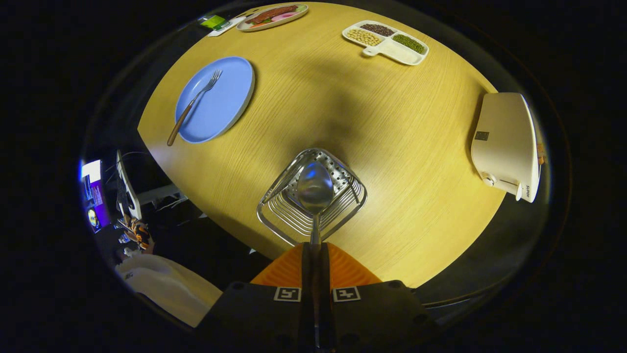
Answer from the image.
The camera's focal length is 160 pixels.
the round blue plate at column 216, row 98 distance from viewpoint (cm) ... 21.7
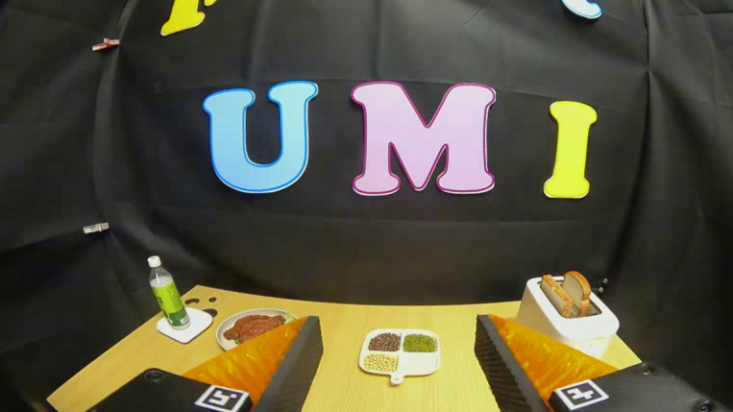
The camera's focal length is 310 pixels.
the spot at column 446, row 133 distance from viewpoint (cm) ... 70.0
